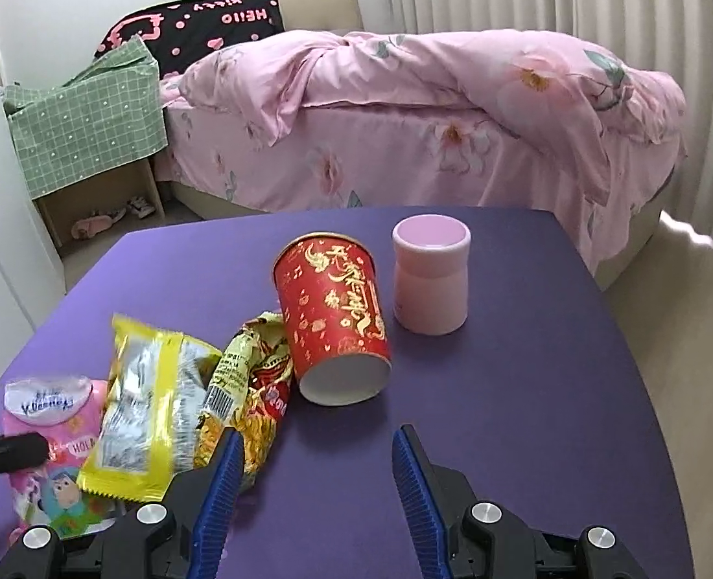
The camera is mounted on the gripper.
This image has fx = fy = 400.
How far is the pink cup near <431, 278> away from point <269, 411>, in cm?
12.3
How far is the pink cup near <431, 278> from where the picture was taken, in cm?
24.3
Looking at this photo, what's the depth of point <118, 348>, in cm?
21.5
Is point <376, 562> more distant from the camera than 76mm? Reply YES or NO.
YES
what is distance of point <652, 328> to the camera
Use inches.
37.4
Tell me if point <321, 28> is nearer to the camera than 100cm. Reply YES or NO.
NO
